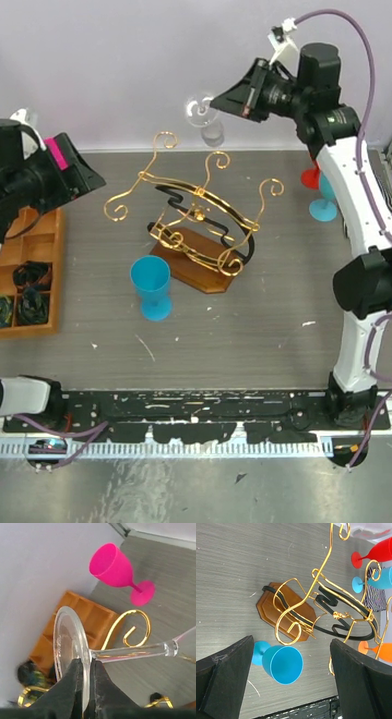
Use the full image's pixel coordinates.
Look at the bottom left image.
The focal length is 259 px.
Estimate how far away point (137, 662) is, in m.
0.614
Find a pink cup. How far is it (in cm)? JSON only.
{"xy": [115, 567], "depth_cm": 55.6}
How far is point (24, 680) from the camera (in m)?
0.815
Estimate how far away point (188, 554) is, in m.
0.624
